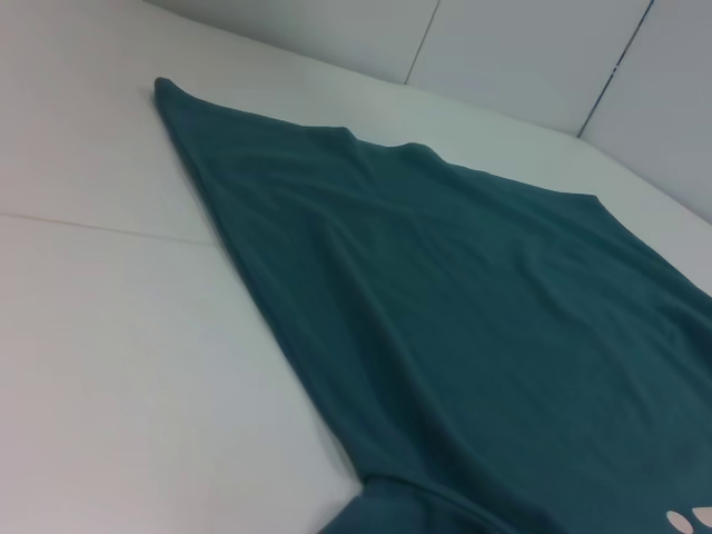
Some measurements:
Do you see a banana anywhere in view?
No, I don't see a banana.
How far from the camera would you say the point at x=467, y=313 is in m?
0.434 meters
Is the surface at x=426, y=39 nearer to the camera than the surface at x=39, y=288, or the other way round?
the surface at x=39, y=288
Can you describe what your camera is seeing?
A dark teal piece of fabric lies spread out with a few soft wrinkles on a white surface, with pale panels behind it.
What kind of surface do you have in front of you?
A smooth white tabletop
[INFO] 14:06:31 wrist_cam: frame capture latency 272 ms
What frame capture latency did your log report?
272 ms
